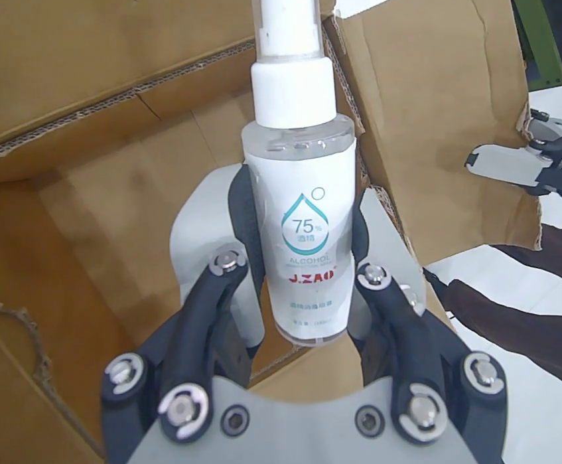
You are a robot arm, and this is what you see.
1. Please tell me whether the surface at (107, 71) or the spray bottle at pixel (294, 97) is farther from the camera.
The surface at (107, 71).
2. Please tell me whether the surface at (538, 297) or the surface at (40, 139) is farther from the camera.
The surface at (538, 297).
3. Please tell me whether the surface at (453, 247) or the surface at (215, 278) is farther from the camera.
The surface at (453, 247).
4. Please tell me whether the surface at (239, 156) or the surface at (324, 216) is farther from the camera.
The surface at (239, 156).
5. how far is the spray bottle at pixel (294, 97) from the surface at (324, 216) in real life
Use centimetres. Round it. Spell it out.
Four centimetres.
